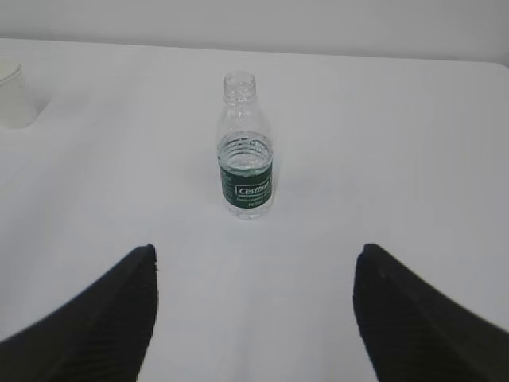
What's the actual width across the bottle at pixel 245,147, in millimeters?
Maybe 57 mm.
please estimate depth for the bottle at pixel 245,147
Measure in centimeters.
Maybe 39.0 cm.
